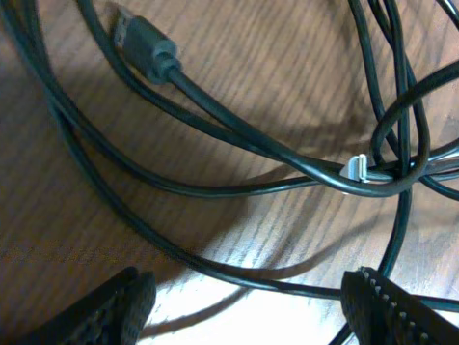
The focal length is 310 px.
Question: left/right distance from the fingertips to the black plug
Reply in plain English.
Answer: The side-to-side move that centers the gripper on the black plug is 3.4 centimeters to the left.

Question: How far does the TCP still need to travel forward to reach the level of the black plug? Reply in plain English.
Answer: Along the tool axis, the black plug sits beyond the tool tip by 4.4 centimeters.

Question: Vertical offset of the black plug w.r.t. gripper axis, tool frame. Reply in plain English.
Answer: On the wrist cam picture, the black plug is away from where the fingers aim, vertically, by 6.4 centimeters up.

